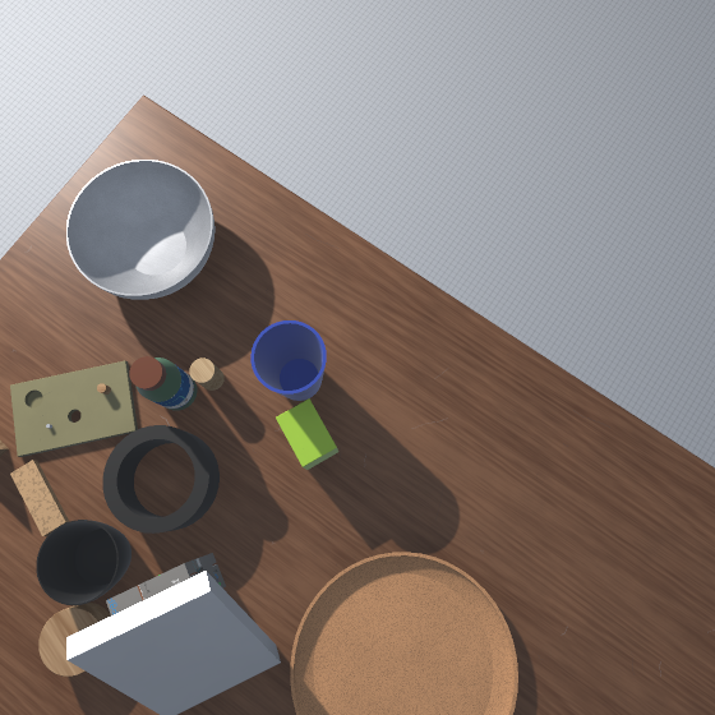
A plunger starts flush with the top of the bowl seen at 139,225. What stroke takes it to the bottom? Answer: 0.056 m
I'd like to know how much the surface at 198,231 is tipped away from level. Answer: 36 deg
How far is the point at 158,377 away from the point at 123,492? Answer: 0.134 m
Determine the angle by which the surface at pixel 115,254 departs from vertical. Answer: 60 deg
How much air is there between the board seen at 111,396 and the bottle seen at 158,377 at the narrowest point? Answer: 0.027 m
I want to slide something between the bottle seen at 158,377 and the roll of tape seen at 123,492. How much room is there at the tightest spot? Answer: 0.021 m
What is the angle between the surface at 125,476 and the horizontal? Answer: 90 deg
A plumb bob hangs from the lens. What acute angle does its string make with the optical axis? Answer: 12 deg
